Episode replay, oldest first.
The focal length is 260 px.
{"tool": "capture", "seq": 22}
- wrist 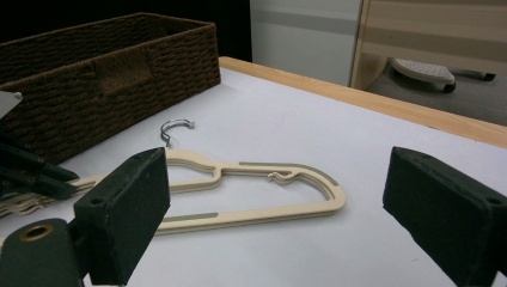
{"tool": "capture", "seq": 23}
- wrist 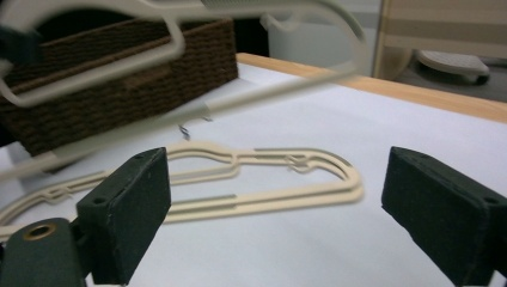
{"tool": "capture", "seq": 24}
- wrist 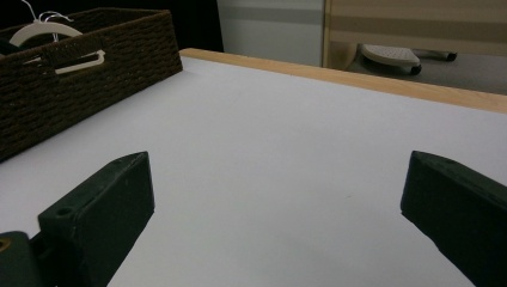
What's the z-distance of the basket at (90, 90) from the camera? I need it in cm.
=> ~42.3 cm.
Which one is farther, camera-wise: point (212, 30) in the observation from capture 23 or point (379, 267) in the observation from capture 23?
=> Point (212, 30) in the observation from capture 23.
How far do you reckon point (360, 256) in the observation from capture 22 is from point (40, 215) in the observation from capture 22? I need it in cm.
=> ~34.8 cm.
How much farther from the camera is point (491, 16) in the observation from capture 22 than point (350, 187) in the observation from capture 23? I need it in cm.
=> 72.8 cm.
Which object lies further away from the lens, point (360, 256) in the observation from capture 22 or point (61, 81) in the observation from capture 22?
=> Point (61, 81) in the observation from capture 22.
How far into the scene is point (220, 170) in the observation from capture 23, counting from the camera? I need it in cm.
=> ~32.6 cm.
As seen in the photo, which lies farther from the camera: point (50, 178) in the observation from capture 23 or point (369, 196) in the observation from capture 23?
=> Point (50, 178) in the observation from capture 23.
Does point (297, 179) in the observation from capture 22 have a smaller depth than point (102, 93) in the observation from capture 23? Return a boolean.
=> True
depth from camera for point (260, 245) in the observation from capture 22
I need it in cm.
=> ~25.0 cm.
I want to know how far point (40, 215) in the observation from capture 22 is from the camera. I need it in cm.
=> ~29.6 cm.
